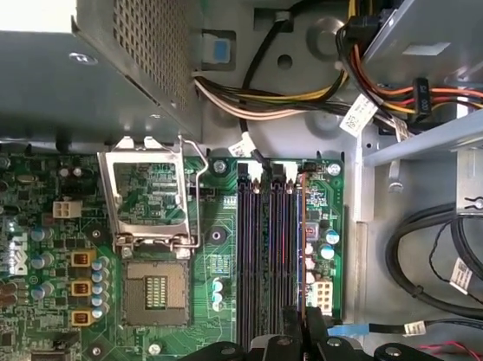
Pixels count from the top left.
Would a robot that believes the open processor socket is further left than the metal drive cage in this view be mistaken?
no
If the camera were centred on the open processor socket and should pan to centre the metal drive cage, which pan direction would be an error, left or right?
left
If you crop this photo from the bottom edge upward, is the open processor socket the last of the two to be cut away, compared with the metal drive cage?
no
